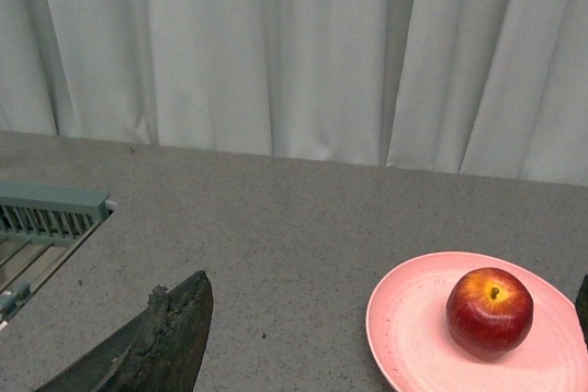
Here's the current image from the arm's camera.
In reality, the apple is 82 mm wide.
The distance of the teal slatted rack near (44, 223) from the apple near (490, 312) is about 643 mm.
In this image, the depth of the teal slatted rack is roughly 650 mm.
